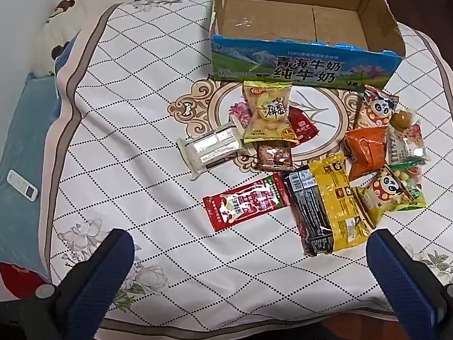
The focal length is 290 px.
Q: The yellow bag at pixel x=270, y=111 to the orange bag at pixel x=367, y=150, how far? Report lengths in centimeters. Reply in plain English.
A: Taking depth into account, the yellow bag at pixel x=270, y=111 and the orange bag at pixel x=367, y=150 are 16.7cm apart.
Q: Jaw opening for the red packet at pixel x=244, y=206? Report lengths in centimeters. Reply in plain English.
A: The red packet at pixel x=244, y=206 is roughly 5.1cm across.
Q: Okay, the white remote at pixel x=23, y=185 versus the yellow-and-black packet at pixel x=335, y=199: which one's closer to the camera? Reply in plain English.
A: Of the white remote at pixel x=23, y=185 and the yellow-and-black packet at pixel x=335, y=199, the shallower in depth is the yellow-and-black packet.
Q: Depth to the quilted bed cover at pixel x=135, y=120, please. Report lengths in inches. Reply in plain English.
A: The depth of the quilted bed cover at pixel x=135, y=120 is 16.9in.
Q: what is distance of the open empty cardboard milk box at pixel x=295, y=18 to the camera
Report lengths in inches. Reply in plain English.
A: The distance from the camera to the open empty cardboard milk box at pixel x=295, y=18 is 21.2in.
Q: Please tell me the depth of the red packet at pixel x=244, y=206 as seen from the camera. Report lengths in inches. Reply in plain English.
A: The red packet at pixel x=244, y=206 has a depth from the camera of 16.3in.
